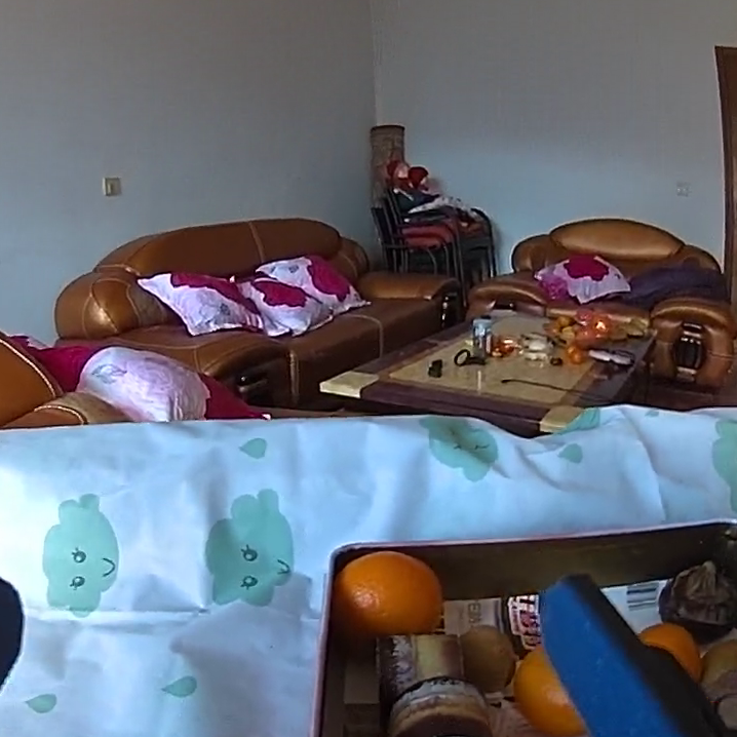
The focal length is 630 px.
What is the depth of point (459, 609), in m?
0.263
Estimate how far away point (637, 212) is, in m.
3.597
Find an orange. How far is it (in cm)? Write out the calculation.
Pixel: (386, 590)
Opposite edges: (332, 598), (441, 588)
Size in the image = √((441 - 332)² + (598 - 588)²) = 109 px
Physical size ≈ 4.3 cm
Distance = focal length × physical size / size in the image = 630 × 4.3 / 109 = 24.9 cm
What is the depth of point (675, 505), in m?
0.280
